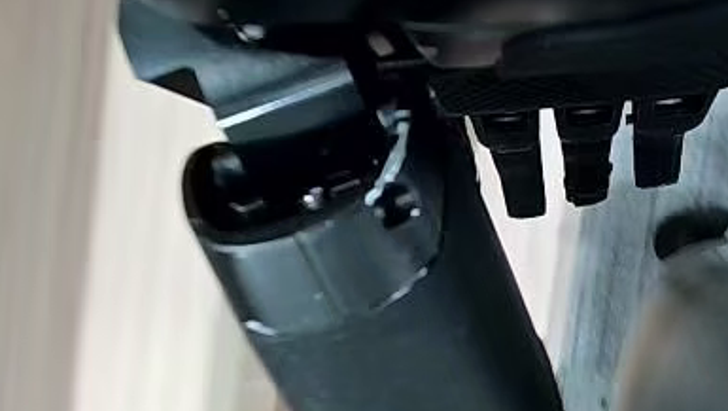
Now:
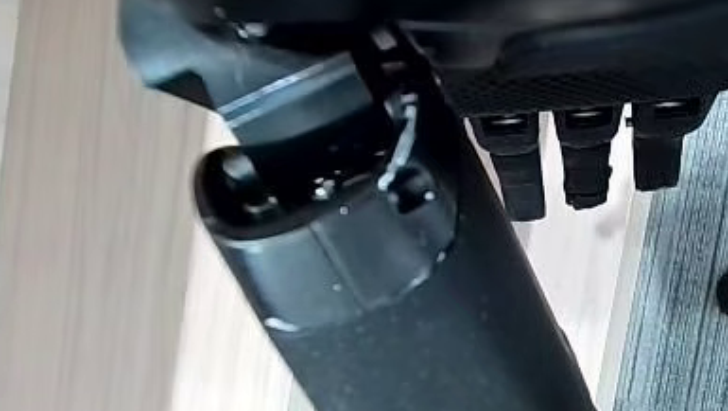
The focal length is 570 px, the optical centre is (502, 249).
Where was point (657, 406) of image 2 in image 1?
[599, 370]
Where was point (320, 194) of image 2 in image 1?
on the gripper
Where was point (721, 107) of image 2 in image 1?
hidden
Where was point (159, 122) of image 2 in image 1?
[55, 46]
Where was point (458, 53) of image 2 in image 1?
on the gripper
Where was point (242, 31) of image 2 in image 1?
on the gripper
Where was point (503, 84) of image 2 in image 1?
on the gripper
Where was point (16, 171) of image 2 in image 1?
out of view
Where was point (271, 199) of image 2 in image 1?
on the gripper
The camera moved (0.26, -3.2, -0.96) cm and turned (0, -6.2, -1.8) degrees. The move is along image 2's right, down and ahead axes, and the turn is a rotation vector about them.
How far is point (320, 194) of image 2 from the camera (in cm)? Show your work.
Match in image 1: it moves with the camera, so can't triangulate
Estimated depth ≈ 6.3 cm
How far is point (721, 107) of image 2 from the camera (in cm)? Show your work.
Match in image 1: hidden, so can't triangulate
Estimated depth ≈ 60.5 cm
